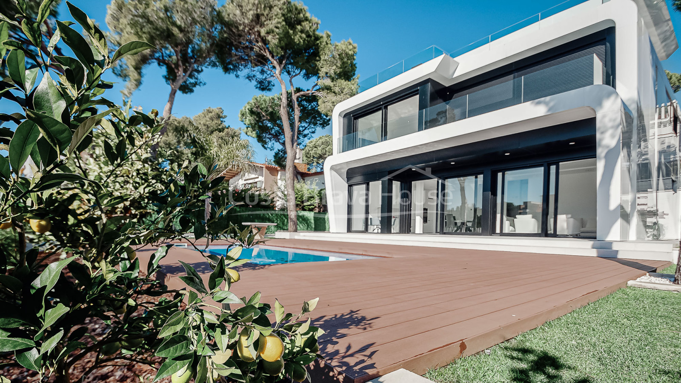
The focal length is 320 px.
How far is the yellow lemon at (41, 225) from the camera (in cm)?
90.0
